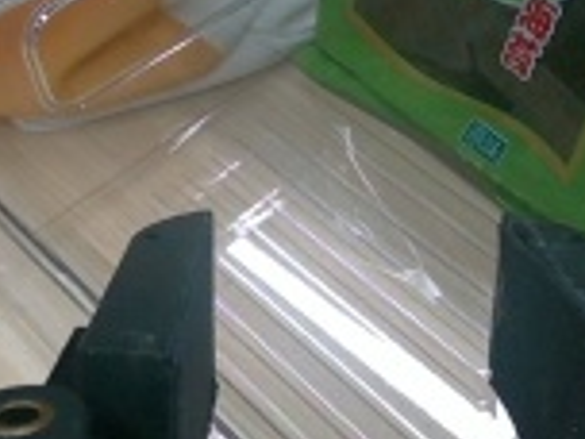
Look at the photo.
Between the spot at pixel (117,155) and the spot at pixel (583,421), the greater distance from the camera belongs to the spot at pixel (117,155).
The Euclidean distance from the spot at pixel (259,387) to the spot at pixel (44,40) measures 108 mm.
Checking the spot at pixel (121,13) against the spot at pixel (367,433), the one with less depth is the spot at pixel (367,433).
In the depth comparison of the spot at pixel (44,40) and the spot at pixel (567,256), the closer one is the spot at pixel (567,256).
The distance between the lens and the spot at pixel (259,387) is 207 mm.
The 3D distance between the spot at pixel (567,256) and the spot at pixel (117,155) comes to 185 mm.
